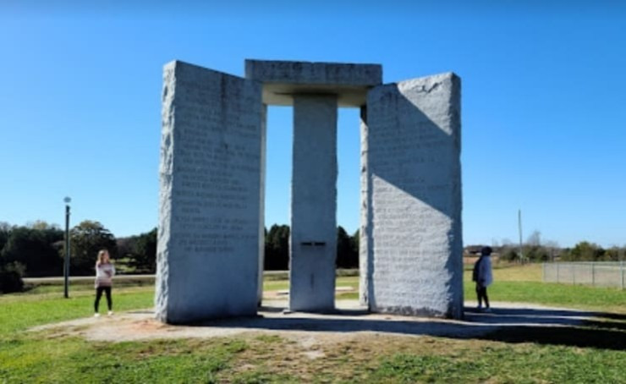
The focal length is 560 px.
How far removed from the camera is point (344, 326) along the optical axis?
10.8 m

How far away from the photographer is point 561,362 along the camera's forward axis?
7.68 meters

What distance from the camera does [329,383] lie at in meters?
6.59

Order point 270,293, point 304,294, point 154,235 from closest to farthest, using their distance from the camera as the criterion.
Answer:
point 304,294 < point 270,293 < point 154,235

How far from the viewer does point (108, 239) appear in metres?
43.2

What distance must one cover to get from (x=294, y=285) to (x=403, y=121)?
4.71m

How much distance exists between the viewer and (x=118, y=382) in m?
6.72

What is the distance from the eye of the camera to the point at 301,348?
28.3ft

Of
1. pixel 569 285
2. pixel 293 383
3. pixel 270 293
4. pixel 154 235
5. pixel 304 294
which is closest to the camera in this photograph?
pixel 293 383

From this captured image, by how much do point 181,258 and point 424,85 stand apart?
6589 millimetres

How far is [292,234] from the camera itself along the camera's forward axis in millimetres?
13805

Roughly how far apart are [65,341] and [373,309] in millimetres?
6701

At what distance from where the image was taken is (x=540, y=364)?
752 centimetres

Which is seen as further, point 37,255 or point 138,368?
point 37,255

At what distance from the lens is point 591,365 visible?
7500 millimetres

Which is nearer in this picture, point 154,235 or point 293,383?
point 293,383

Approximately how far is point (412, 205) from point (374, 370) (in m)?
6.02

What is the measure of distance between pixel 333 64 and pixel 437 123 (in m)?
2.97

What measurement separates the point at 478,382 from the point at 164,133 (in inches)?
319

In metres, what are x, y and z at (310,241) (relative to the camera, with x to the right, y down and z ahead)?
(-0.05, 1.22, 13.85)

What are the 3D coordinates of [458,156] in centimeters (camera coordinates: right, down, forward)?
(321, -77, 1233)

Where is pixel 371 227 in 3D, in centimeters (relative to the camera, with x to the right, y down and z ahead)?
(141, 86, 1345)

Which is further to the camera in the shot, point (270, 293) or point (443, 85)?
point (270, 293)
